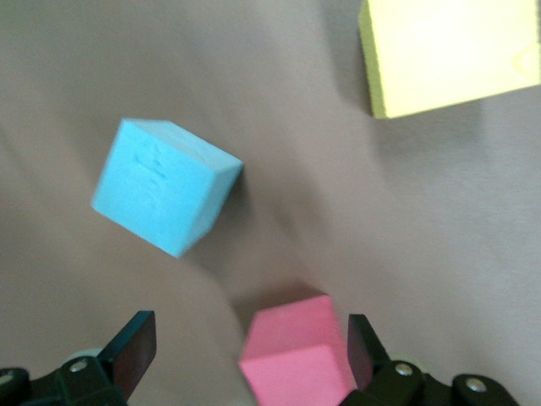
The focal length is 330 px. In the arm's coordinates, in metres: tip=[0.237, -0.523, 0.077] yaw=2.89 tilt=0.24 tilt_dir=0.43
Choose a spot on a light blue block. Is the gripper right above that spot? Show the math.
Light blue block: at (165, 185)
Spot straight below the gripper: (281, 261)
Error right in the image ~ -0.056 m
Error up in the image ~ 0.068 m
Image right, in the arm's axes = (cos(yaw), sin(yaw)) = (cos(2.89), sin(2.89)) = (-0.969, 0.249)
Image up, in the arm's axes = (-sin(yaw), cos(yaw)) = (-0.249, -0.969)
Move = error right * image right + error up * image up = -0.056 * (-0.969, 0.249) + 0.068 * (-0.249, -0.969) = (0.037, -0.080) m
Target = tip + move = (0.237, -0.523) + (0.037, -0.080) = (0.274, -0.603) m
Distance to move = sqrt(0.037**2 + (-0.080)**2) = 0.088 m
Lined up (within 0.02 m)? 0.088 >= 0.02, so no
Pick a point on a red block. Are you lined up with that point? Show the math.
Red block: at (295, 356)
Spot straight below the gripper: (281, 261)
Error right in the image ~ 0.018 m
Error up in the image ~ -0.035 m
Image right, in the arm's axes = (cos(yaw), sin(yaw)) = (cos(2.89), sin(2.89)) = (-0.969, 0.249)
Image up, in the arm's axes = (-sin(yaw), cos(yaw)) = (-0.249, -0.969)
Move = error right * image right + error up * image up = 0.018 * (-0.969, 0.249) + (-0.035) * (-0.249, -0.969) = (-0.009, 0.038) m
Target = tip + move = (0.237, -0.523) + (-0.009, 0.038) = (0.228, -0.485) m
Distance to move = sqrt((-0.009)**2 + 0.038**2) = 0.039 m
Lined up (within 0.02 m)? 0.039 >= 0.02, so no
